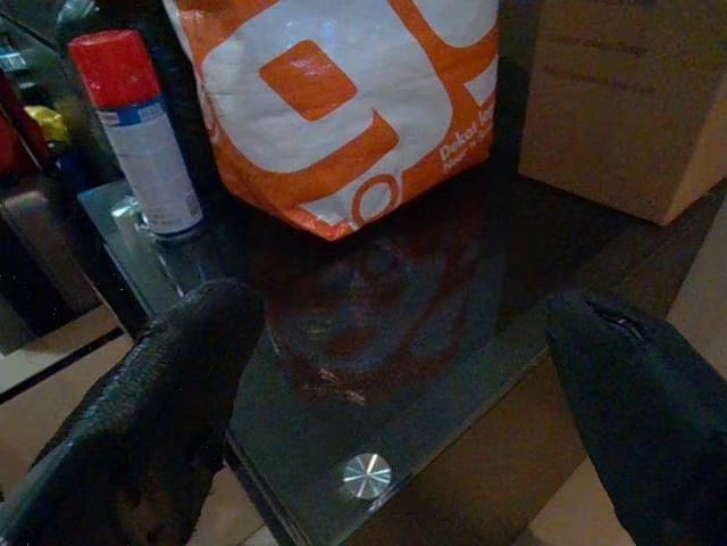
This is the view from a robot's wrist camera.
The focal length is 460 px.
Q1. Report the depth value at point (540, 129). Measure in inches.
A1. roughly 20 inches

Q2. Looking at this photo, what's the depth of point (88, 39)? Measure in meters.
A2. roughly 0.40 meters

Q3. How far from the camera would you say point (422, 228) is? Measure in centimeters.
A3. roughly 50 centimeters

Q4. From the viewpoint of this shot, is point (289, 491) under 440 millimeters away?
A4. yes

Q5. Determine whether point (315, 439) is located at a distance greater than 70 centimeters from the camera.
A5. no

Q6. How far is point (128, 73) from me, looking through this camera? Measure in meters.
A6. roughly 0.41 meters

